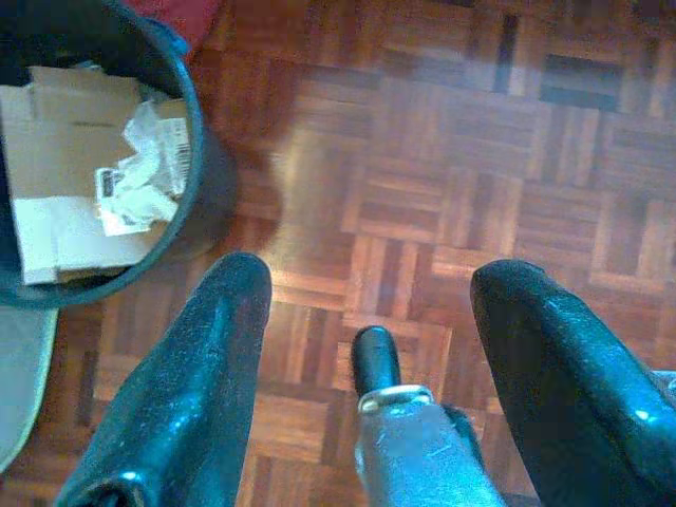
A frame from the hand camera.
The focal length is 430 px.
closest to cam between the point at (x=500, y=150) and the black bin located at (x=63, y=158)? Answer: The black bin located at (x=63, y=158).
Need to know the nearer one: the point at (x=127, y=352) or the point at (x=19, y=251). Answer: The point at (x=19, y=251).
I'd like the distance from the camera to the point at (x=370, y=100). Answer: 67.0 cm.
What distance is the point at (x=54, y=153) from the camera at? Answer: 51.6 cm.
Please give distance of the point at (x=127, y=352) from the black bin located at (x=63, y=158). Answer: 31.4 cm.
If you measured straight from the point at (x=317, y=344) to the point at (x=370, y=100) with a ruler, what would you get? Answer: 39.1 cm.
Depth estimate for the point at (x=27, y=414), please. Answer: 64.8 cm.
